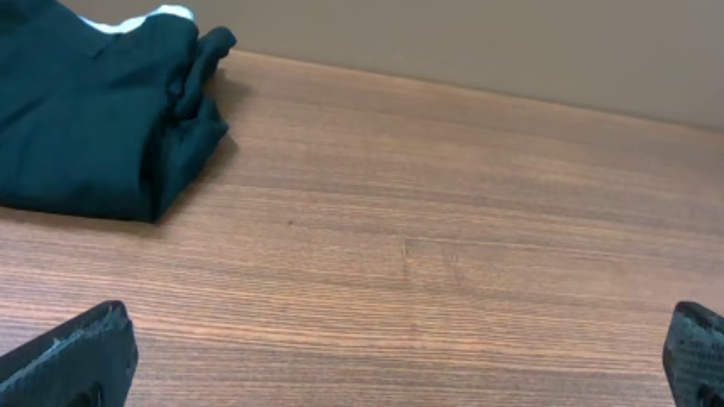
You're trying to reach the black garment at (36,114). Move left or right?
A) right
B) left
B
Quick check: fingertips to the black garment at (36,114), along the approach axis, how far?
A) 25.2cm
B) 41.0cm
A
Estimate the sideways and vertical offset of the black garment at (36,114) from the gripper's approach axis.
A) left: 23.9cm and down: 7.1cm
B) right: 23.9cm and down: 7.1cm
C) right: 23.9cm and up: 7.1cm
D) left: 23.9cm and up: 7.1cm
A
